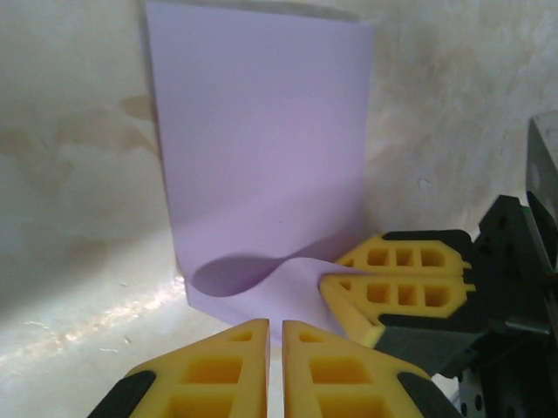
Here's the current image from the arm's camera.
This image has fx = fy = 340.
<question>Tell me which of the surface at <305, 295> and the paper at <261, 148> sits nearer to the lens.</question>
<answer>The paper at <261, 148></answer>
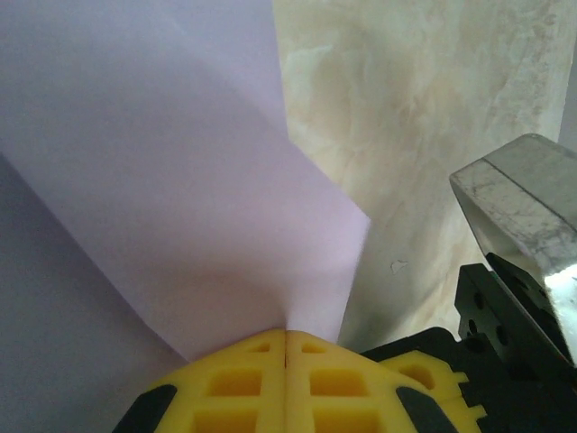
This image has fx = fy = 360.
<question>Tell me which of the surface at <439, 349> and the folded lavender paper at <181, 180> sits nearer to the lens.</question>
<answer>The folded lavender paper at <181, 180></answer>
